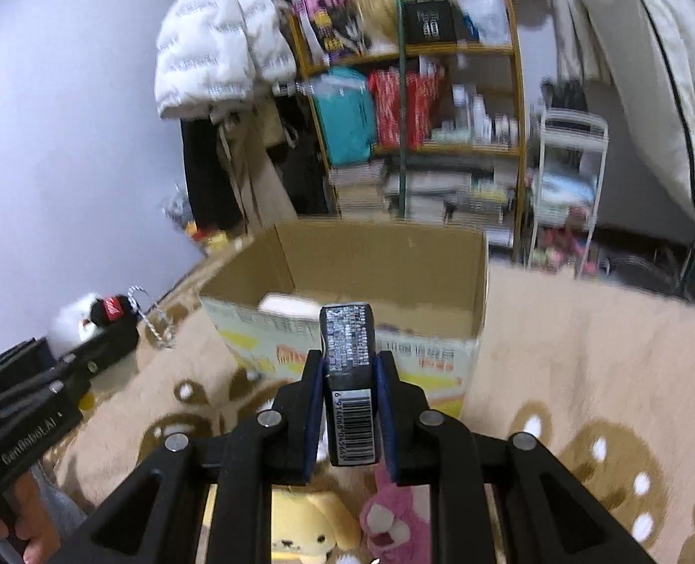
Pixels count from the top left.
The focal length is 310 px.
- distance to the point at <464, 92> minus distance to the point at <338, 482>: 57.2 cm.
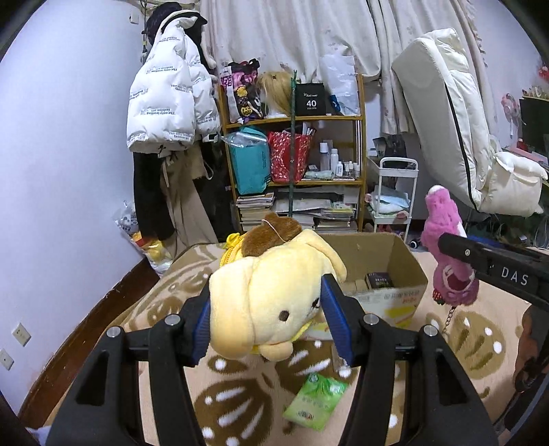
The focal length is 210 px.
- distance to the point at <142, 85> minus distance to the point at <327, 330>: 30.9 cm.
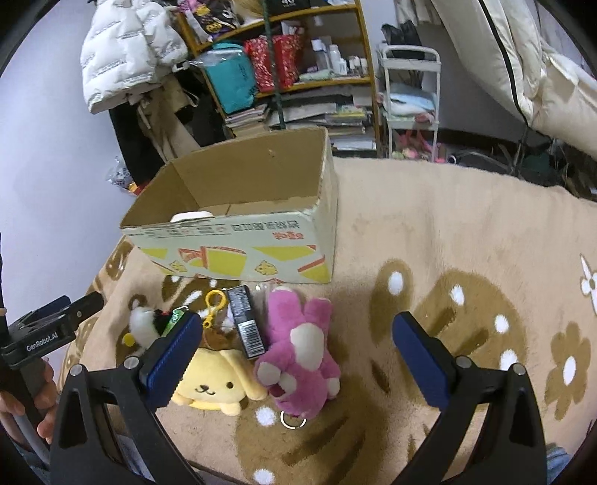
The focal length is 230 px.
- distance to the point at <328, 241> minus distance to the point at <322, 180>: 4.2 cm.
